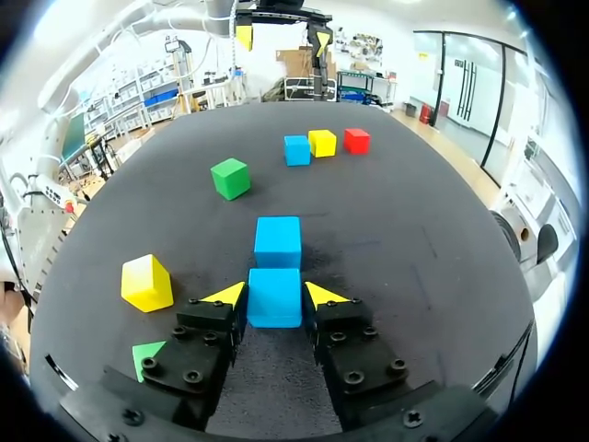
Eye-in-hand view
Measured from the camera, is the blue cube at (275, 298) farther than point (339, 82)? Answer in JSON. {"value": false}
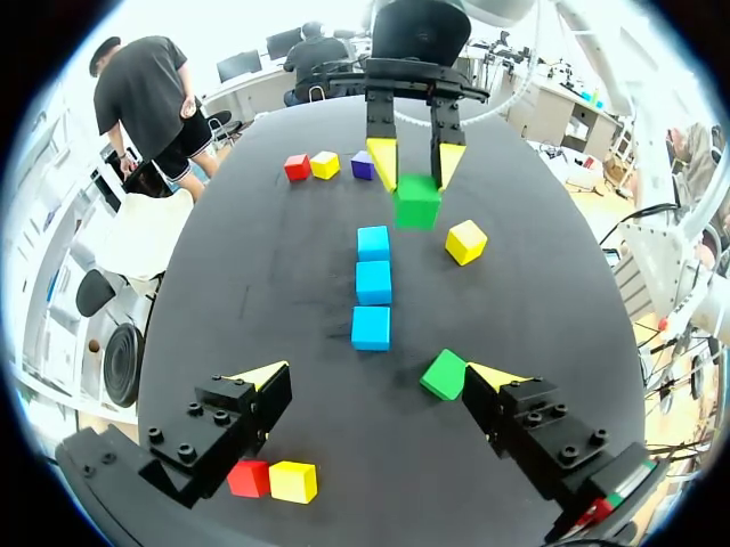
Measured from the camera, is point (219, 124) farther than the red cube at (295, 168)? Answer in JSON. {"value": true}
